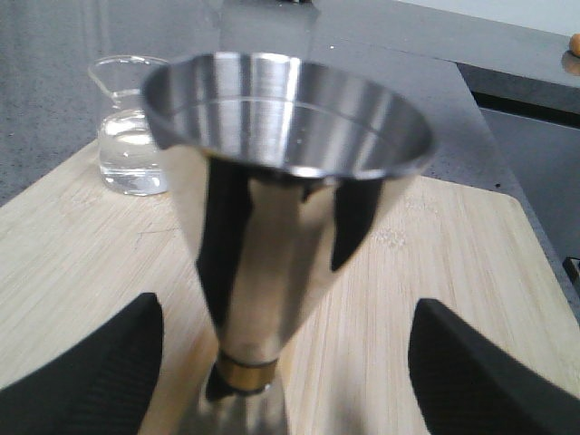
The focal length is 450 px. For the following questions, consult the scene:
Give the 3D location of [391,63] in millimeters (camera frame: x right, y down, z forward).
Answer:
(141, -191, 631)

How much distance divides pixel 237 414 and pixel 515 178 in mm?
346

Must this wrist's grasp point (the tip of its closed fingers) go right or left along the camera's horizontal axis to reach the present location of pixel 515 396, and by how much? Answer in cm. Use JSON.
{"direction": "right", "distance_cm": 3.6}

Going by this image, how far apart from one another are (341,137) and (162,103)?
0.117 feet

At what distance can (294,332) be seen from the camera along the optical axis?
0.091 meters

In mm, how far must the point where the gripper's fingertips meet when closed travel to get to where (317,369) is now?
59

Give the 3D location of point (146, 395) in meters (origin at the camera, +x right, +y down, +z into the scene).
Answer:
(-0.032, 0.044, 0.100)

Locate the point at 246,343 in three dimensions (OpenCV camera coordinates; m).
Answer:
(-0.009, 0.028, 0.088)

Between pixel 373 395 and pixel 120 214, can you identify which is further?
pixel 120 214

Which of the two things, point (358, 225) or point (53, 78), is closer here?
point (358, 225)

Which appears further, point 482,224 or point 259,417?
point 482,224

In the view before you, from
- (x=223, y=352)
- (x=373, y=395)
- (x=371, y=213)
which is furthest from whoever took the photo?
(x=373, y=395)

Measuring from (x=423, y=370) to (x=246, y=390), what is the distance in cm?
4.2

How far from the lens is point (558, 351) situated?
19.3 centimetres

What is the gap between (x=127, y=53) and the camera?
48.4cm

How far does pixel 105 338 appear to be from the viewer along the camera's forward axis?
8.7 centimetres

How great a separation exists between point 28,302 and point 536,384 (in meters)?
0.169

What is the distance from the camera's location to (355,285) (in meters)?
0.207

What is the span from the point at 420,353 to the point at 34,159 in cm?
26.8

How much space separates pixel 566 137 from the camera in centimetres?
73.8

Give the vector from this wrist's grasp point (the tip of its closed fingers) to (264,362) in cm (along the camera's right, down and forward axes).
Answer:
(-0.5, 0.2, -2.0)

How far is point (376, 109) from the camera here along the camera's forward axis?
0.082 meters

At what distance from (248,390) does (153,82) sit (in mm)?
71

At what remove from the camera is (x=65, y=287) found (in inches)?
7.04

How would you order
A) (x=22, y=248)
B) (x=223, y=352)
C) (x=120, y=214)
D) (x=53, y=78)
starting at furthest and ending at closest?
(x=53, y=78)
(x=120, y=214)
(x=22, y=248)
(x=223, y=352)

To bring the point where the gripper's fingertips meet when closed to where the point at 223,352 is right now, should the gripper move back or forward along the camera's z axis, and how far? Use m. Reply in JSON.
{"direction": "back", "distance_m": 0.019}

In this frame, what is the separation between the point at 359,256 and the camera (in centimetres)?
22.5
